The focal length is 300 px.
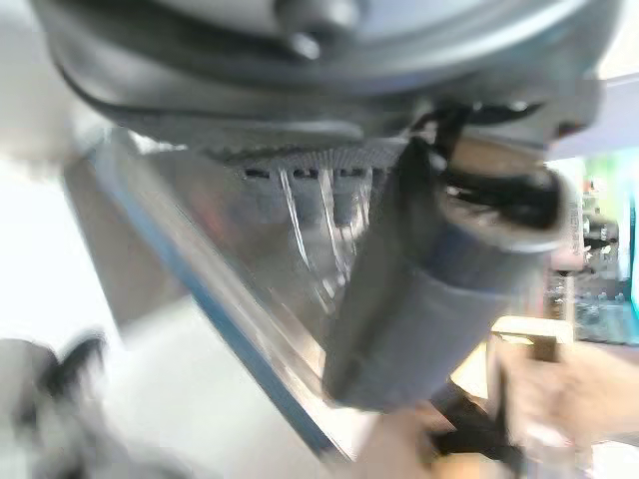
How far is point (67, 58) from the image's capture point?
0.150 ft

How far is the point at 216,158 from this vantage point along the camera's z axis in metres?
0.075

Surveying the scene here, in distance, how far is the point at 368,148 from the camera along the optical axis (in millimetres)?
68

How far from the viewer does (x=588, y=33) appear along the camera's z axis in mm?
37

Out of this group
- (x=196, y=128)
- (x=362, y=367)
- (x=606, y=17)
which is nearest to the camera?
(x=606, y=17)

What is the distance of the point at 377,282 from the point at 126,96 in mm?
60

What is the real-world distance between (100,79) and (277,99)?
0.029m

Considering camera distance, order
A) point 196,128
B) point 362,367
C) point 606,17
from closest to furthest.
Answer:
point 606,17 → point 196,128 → point 362,367

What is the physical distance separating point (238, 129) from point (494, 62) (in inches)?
1.75

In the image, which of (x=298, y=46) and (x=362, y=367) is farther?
(x=362, y=367)

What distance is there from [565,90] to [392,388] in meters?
0.106

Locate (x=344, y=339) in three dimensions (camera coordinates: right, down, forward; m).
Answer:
(0.004, 0.027, 0.096)

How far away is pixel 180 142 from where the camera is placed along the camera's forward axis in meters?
0.064

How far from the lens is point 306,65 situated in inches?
1.81

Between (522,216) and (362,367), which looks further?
(362,367)

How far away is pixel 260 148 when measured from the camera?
0.064m

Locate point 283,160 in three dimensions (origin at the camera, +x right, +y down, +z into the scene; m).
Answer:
(-0.012, -0.022, 0.072)

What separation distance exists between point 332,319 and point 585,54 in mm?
83

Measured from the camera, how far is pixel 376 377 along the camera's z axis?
0.356ft

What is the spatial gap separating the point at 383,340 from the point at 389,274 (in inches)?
1.14

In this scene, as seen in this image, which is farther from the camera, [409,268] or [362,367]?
[362,367]

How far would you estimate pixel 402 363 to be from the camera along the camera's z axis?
0.099 metres

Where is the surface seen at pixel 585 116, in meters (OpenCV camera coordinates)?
(0.042, -0.023, 0.050)
